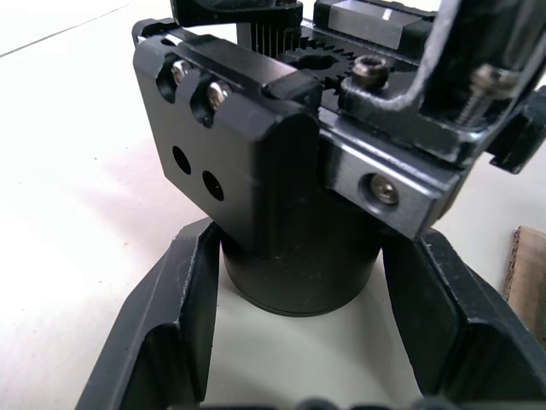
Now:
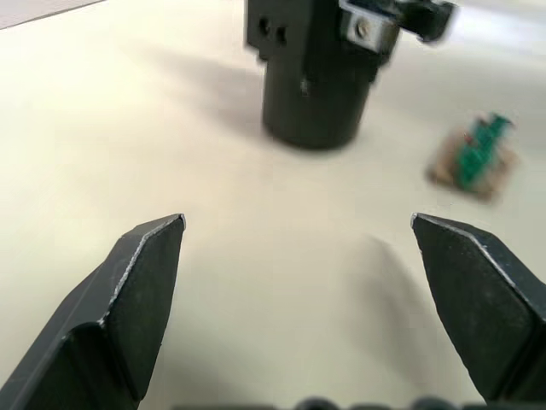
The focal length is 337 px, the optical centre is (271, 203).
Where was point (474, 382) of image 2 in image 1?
on the gripper
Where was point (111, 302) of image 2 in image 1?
on the gripper
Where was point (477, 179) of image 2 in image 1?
out of view
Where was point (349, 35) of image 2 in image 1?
[340, 190]
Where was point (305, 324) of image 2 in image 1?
out of view
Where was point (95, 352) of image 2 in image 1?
on the gripper
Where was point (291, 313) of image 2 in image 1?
out of view
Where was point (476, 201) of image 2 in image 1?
out of view
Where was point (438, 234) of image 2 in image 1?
on the gripper
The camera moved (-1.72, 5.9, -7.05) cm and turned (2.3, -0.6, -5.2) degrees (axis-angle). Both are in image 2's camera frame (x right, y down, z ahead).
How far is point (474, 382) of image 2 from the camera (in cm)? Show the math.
In image 1: it moves with the camera, so can't triangulate
Depth by eye ~ 7.1 cm
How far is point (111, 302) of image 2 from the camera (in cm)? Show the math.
In image 1: it moves with the camera, so can't triangulate
Depth by eye ~ 6.0 cm
